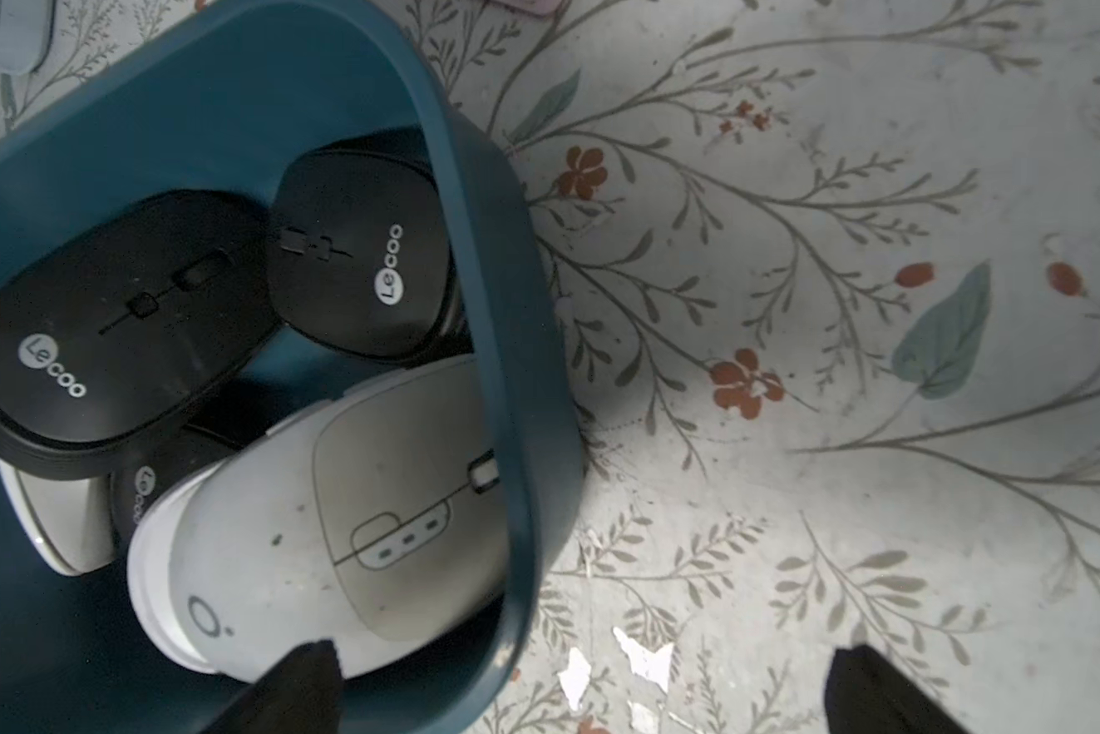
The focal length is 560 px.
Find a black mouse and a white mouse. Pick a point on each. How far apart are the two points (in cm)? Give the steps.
Black mouse: pixel (116, 331), depth ≈ 16.3 cm
White mouse: pixel (338, 536), depth ≈ 11.8 cm
Difference across the image ≈ 9.5 cm
Depth difference = 16.3 − 11.8 = 4.5 cm
Straight-line distance = √(difference across the image² + depth difference²) = √(9.5² + 4.5²) = 10.5 cm
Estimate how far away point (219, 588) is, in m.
0.121
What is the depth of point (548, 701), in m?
0.183
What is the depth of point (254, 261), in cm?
18.0
